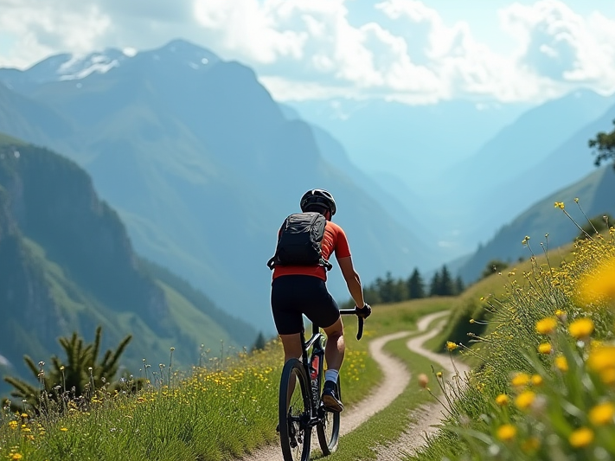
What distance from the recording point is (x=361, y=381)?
2186 centimetres

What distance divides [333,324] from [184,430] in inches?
116

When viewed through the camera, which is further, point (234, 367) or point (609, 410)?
point (234, 367)

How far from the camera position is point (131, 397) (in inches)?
503

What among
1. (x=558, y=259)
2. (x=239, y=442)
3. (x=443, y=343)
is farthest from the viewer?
(x=443, y=343)

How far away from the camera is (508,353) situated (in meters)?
8.66

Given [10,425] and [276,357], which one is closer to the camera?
[10,425]

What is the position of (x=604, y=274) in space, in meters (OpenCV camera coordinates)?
(1.70, 0.25, 4.34)

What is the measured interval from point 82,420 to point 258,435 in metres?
3.62

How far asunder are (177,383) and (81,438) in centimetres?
434

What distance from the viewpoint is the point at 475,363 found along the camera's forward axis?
12.7 metres

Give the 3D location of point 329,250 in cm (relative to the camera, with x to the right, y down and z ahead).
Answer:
(28, 26, 1007)

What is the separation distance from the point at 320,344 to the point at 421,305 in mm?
61175

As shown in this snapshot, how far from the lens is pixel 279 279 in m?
9.74

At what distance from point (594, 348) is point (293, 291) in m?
5.23

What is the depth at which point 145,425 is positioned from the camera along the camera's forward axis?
1077 centimetres

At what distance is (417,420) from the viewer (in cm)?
1642

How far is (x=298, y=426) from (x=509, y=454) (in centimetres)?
596

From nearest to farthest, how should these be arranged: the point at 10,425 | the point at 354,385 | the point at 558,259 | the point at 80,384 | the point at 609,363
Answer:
the point at 609,363 < the point at 10,425 < the point at 80,384 < the point at 354,385 < the point at 558,259

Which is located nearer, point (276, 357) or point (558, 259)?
point (276, 357)

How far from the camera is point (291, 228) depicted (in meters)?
9.70

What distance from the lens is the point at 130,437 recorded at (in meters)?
10.2

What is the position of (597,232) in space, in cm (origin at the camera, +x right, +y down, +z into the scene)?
(389, 2, 1023)
